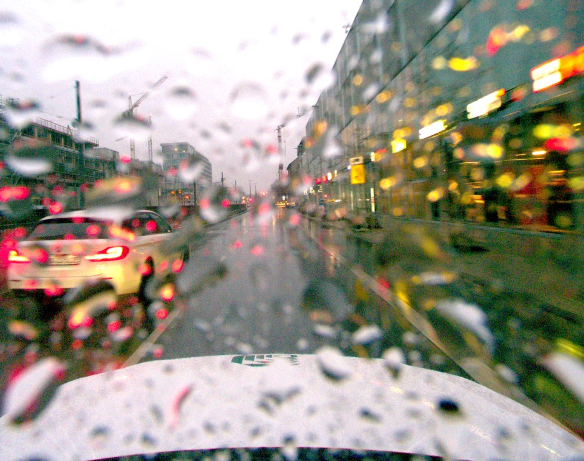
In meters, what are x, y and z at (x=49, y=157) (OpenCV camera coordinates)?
(-13.26, -3.92, 20.77)

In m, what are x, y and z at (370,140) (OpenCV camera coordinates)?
(3.61, -4.25, 19.43)

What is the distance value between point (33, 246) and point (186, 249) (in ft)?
14.7

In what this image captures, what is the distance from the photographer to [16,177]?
14.8ft

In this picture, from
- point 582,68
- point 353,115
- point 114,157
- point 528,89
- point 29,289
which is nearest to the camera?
point 29,289

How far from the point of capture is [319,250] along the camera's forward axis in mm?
19961

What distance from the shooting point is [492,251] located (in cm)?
1083

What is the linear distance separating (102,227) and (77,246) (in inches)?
16.3

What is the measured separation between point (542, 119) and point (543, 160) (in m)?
1.92

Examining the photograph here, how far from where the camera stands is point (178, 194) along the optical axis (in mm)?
59541

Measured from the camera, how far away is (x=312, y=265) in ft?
66.0

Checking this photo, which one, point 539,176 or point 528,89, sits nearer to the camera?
point 528,89

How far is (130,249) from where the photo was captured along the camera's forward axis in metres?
5.62

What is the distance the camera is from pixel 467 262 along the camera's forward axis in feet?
30.8

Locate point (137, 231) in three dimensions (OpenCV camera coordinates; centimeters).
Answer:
(-218, 1, 550)

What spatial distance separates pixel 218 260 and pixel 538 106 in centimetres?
1758

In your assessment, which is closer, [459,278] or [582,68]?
[582,68]

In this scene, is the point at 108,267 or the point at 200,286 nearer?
the point at 108,267

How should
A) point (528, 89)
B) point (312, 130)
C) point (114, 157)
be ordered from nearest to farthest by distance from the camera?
point (528, 89)
point (312, 130)
point (114, 157)

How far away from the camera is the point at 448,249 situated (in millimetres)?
11718

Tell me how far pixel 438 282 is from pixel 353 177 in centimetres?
1261

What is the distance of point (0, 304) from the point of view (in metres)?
4.50

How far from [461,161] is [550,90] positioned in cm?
621
